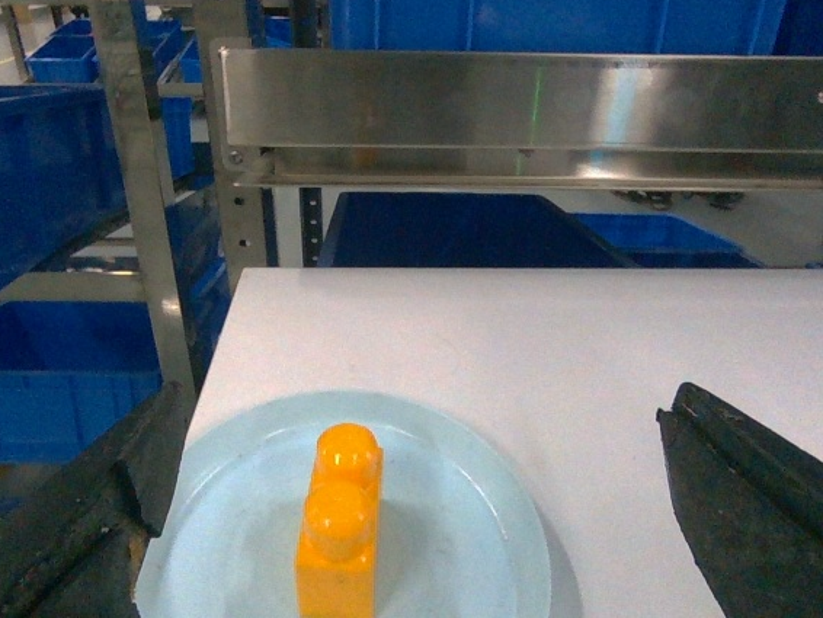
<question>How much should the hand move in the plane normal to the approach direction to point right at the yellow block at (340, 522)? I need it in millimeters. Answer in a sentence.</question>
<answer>To center the yellow block at (340, 522) on the tool axis, the gripper moves 19 mm to the left and 119 mm down.</answer>
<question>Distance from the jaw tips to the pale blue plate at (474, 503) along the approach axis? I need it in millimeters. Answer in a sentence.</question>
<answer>Along where the gripper points, the separation between its tips and the pale blue plate at (474, 503) is 115 mm.</answer>
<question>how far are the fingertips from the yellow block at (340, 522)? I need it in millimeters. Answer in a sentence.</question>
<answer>The yellow block at (340, 522) lies roughly 138 mm from the fingertips.</answer>
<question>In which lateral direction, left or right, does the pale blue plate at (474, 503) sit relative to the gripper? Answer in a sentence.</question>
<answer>Relative to my fingers, the pale blue plate at (474, 503) is on my right.</answer>
